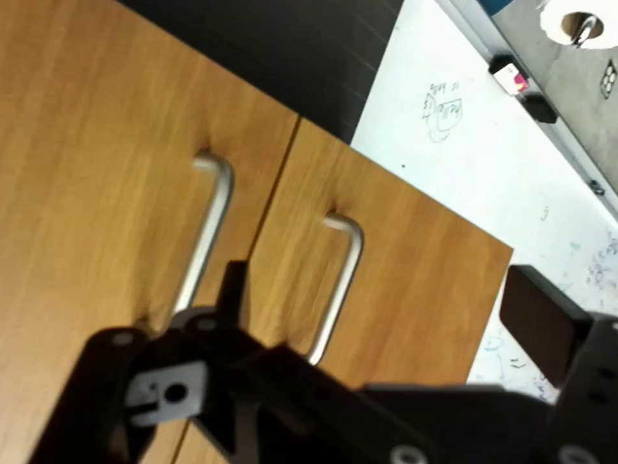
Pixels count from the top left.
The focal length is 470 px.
(1) Straight-line distance, the surface at (x=502, y=149) to the surface at (x=145, y=98)?
A. 95.1 cm B. 148.4 cm
Solution: B
(2) How far is the surface at (x=35, y=412) away from the surface at (x=201, y=191)?
A. 22.0 cm B. 36.3 cm C. 13.4 cm
Solution: C
(3) How far away does the surface at (x=145, y=98) sit from the point where this was shot?
A. 42.1 cm B. 12.1 cm C. 6.5 cm D. 22.5 cm
Solution: D
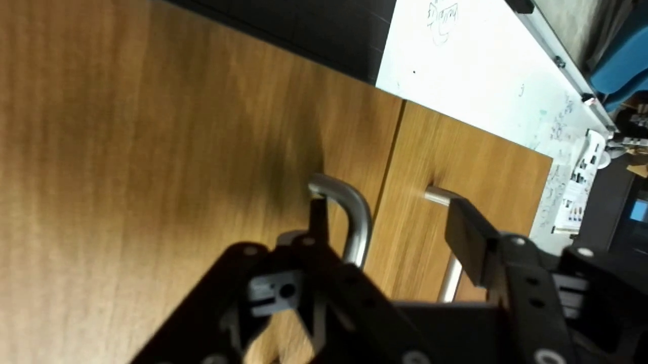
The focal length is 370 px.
(4) Straight-line distance, the surface at (x=435, y=323) to the surface at (x=563, y=28)?
A. 174.9 cm B. 353.9 cm C. 123.0 cm D. 248.8 cm
Solution: D
(5) How far is the surface at (x=537, y=47) away from the surface at (x=621, y=40)?
A. 237.1 cm B. 1118.9 cm C. 109.2 cm D. 515.1 cm
Solution: C
(6) How far away does the surface at (x=621, y=40) sit from the point where this was shot?
A. 92.6 cm B. 147.9 cm C. 236.1 cm
Solution: C
